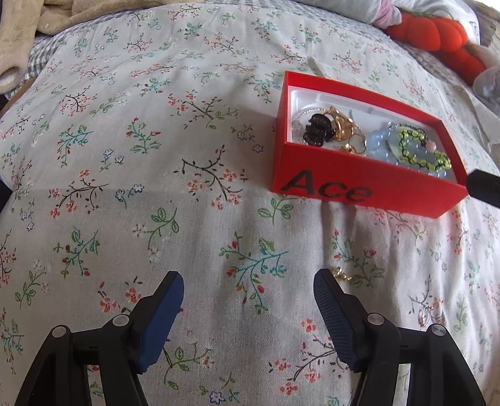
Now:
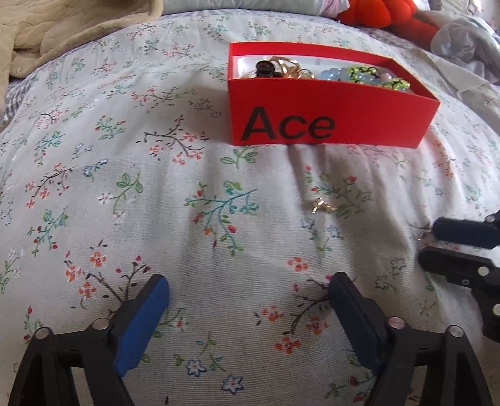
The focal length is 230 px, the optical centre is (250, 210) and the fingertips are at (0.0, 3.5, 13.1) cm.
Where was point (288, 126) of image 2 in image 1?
[328, 189]
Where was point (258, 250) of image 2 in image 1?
[280, 311]
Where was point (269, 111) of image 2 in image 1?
[315, 175]
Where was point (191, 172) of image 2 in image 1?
[228, 219]
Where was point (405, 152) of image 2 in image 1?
[426, 222]
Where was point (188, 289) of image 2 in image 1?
[217, 335]
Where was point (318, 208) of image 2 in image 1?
[336, 276]
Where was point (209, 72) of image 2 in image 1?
[254, 88]
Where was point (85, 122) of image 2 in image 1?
[115, 122]
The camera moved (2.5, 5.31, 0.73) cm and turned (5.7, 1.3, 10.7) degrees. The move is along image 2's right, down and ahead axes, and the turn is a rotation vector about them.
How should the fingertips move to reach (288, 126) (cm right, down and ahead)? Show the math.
In image 1: (328, 189)
Lens distortion: small
Without the rotation = (328, 189) rotated by (-5.7, -1.3, -10.7) degrees = (319, 198)
Disparity in y = 198 - 126 = 72 px
Pixels from centre = 198 - 210 = -12 px
Depth = (focal length * move down - pixels from centre * move ahead) / disparity = (230 * 5.31 - (-12) * 0.73) / 72 = (1221.3 - (-8.76)) / 72 = 1230.06 / 72 = 17.1 cm
Right of the camera: about 3.0 cm
Down from the camera: about -6.6 cm
From the fingertips = (right, down, depth) - fingertips = (3.0, -6.6, 17.1) - (0.0, 3.5, 13.1) = (3.0, -10.1, 4.0) cm
Is that point where the fingertips would close? no
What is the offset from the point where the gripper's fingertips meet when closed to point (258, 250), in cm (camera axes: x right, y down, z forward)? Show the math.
In image 1: (280, 311)
Lens distortion: too large to triangulate
Estimated depth: about 12.6 cm
Right of the camera = (x - centre x) * depth / focal length = (258 - 250) * 12.6 / 230 = 0.4 cm
Down from the camera = (y - centre y) * depth / focal length = (250 - 210) * 12.6 / 230 = 2.2 cm
From the fingertips = (right, down, depth) - fingertips = (0.4, 2.2, 12.6) - (0.0, 3.5, 13.1) = (0.4, -1.3, -0.5) cm
Is that point where the fingertips would close? maybe
